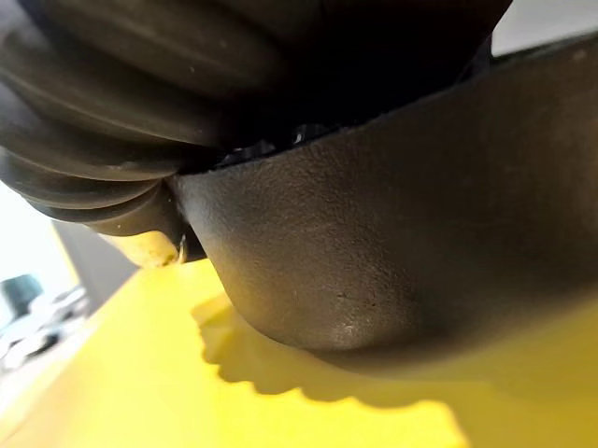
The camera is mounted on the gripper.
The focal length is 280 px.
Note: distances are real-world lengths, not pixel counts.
Point [49, 371] and point [427, 140] sit about 8 inches from each other.
The image puts point [348, 167] at a depth of 3 inches.
From the viewpoint of this photo, point [521, 420] is 3 inches away.
Point [375, 161] lies at roughly 3 inches from the camera.
Straight-line distance, point [375, 161] to point [510, 427]: 3 inches.
